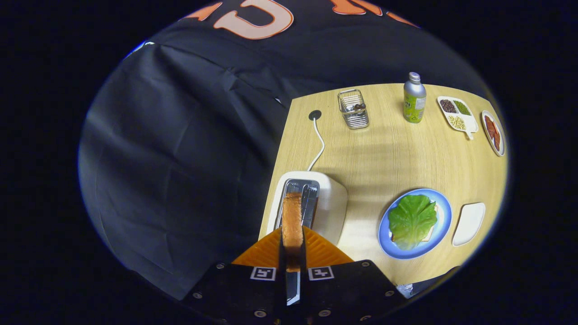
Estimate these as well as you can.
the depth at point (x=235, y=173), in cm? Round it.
77cm
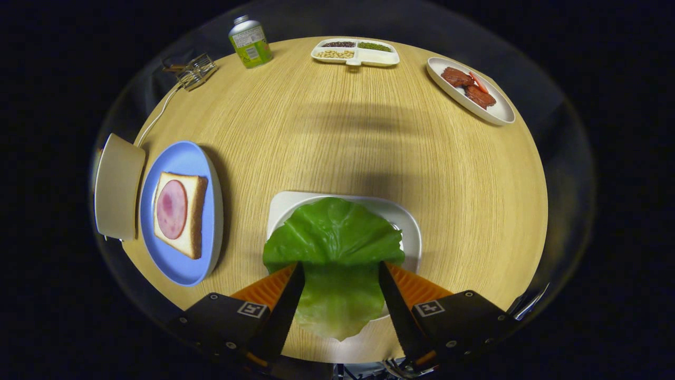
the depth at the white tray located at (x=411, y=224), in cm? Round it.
16cm
